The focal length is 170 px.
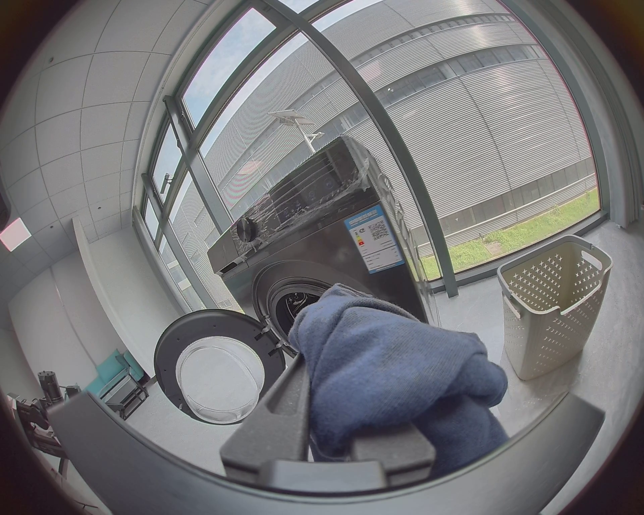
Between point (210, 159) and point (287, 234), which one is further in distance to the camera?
point (210, 159)

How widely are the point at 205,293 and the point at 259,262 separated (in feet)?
8.451

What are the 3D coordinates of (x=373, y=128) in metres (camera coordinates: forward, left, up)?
(0.783, -0.276, 0.692)

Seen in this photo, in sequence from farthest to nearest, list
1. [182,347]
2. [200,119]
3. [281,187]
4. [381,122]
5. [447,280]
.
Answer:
[200,119]
[447,280]
[381,122]
[182,347]
[281,187]

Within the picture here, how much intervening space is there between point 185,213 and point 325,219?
7.862 ft

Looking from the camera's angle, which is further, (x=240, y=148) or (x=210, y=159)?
(x=210, y=159)

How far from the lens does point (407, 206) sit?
88.1cm

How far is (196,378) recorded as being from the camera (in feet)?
1.330

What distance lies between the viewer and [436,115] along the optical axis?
63.8 centimetres

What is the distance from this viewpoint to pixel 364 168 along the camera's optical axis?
0.808ft

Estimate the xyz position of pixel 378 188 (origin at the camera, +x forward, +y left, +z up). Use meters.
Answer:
(0.265, -0.092, 0.111)

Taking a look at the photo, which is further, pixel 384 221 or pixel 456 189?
pixel 456 189

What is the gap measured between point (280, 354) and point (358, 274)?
44.6 cm

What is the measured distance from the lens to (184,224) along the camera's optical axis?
1.948m

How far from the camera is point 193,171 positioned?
130.2cm

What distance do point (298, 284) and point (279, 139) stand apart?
108.0 cm

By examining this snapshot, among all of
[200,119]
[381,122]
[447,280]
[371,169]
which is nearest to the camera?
[371,169]

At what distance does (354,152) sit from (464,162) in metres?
0.892

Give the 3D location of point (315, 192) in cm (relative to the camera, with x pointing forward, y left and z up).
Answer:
(28.6, 1.1, 10.9)

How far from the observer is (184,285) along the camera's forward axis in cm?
260.2

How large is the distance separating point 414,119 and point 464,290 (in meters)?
0.996

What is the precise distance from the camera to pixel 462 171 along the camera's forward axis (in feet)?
2.324

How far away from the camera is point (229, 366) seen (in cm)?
45.0
